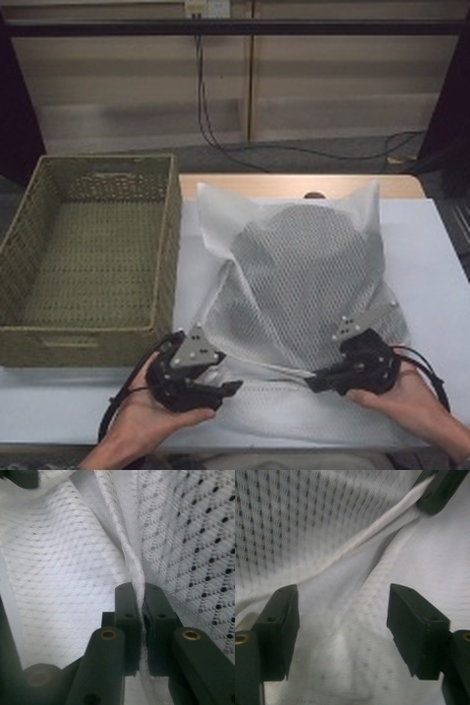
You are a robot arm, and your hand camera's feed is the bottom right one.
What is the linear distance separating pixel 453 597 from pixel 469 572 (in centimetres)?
2.8

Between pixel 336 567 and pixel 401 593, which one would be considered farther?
pixel 336 567

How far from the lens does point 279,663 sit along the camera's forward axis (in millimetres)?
70

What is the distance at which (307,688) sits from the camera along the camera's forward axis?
0.384 ft

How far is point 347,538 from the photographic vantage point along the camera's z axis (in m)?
0.17

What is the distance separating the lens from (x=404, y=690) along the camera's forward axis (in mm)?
122

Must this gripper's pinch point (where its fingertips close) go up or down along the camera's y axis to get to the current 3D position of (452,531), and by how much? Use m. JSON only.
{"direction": "up", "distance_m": 0.054}

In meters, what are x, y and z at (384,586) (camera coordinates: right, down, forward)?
(0.021, 0.000, 0.152)

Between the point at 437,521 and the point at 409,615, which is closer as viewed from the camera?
the point at 409,615

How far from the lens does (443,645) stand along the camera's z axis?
0.07 meters

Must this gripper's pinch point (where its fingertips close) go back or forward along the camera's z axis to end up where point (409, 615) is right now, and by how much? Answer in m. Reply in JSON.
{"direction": "back", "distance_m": 0.031}

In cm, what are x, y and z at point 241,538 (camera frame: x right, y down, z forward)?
(-7.5, -3.3, 13.4)

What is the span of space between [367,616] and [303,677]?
55 millimetres

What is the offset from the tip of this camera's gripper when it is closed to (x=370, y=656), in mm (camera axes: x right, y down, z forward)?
(17, 34, 16)

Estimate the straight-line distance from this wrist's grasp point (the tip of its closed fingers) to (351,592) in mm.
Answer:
40

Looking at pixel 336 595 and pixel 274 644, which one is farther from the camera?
pixel 336 595

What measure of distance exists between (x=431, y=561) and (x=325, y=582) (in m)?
0.09

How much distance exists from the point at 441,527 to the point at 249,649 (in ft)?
0.60

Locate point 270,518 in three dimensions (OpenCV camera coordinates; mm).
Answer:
(-55, -47, 138)

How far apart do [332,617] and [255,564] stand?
0.212ft

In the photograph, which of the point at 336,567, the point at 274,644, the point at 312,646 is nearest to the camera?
the point at 274,644

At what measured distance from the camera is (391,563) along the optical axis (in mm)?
166

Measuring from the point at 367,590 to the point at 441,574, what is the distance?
0.201 feet

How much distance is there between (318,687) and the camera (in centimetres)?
11.8

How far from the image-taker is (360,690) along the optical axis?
0.12 meters

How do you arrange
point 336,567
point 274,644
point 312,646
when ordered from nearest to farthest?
point 274,644
point 312,646
point 336,567

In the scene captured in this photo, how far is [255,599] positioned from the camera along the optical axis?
126mm
